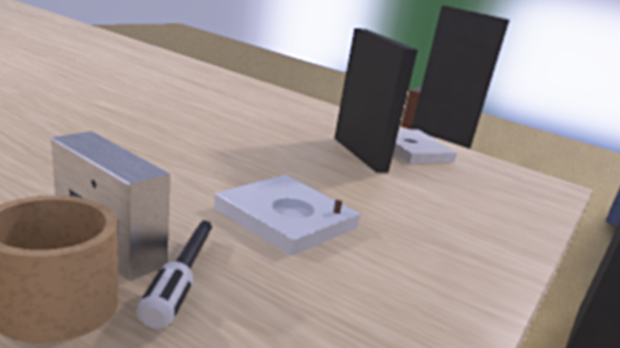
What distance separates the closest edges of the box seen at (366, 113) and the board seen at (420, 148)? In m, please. ~0.036m
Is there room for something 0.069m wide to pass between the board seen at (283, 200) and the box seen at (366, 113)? yes
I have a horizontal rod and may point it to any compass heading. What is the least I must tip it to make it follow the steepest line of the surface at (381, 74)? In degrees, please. ~90 degrees
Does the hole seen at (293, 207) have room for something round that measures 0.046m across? no
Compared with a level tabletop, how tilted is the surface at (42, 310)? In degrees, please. ~90 degrees
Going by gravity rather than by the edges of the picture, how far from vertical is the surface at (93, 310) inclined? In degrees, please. ~0 degrees
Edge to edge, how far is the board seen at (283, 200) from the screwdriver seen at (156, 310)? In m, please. ~0.030m
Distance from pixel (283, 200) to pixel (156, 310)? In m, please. ~0.159m
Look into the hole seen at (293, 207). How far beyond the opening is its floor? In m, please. ~0.006m
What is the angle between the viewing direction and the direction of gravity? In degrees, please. ~68 degrees
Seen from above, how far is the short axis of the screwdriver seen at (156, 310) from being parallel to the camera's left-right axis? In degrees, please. ~2 degrees
